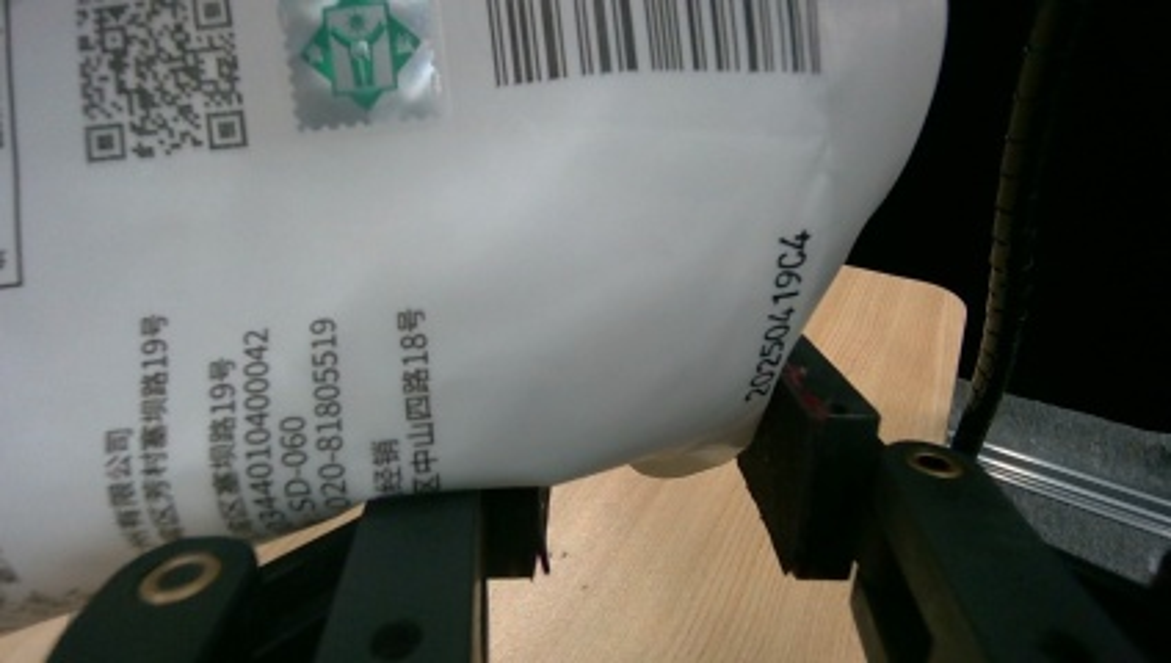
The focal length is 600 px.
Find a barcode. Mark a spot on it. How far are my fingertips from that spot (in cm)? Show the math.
Where the fingertips would meet: at (637, 371), depth ≈ 11.4 cm
Barcode: at (559, 37), depth ≈ 5.8 cm
Forward = object depth - fingertip depth = 5.8 - 11.4 = -5.6 cm
Right of the fingertips ≈ -1.2 cm
Down from the fingertips ≈ -3.6 cm
Total distance = √(forward² + right² + down²) = √((-5.6)² + (-1.2)² + (-3.6)²) = 6.8 cm
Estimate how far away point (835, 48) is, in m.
0.061
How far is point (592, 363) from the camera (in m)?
0.064
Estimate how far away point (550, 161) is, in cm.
5.9
